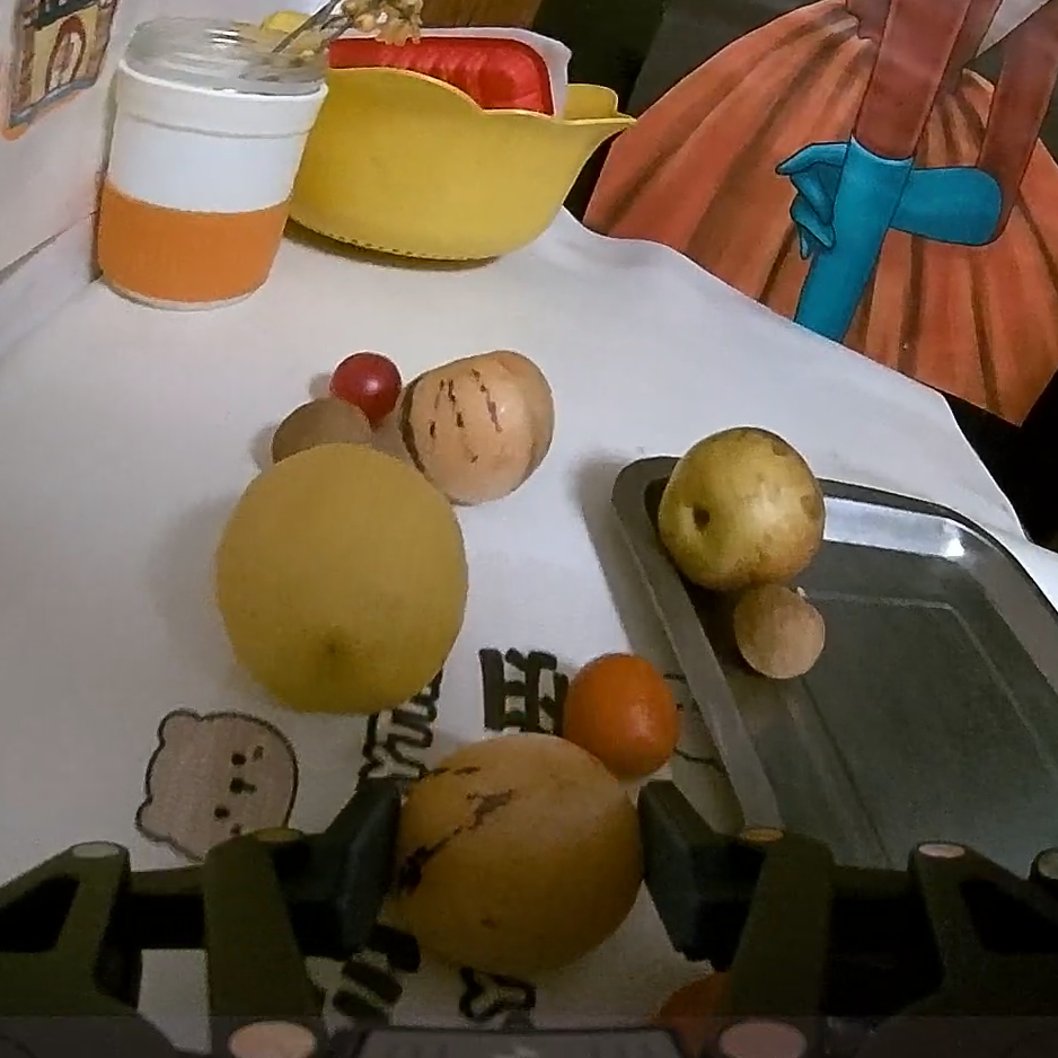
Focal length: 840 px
Between the small brown ball @ (776,623) and the big yellow fruit @ (343,552), the bigger one in real life is the big yellow fruit.
the depth move for the small brown ball @ (776,623) to reach the big yellow fruit @ (343,552), relative to the camera, is closer
The orange @ (619,714), as compared with the big yellow fruit @ (343,552), is found further to the right in the image.
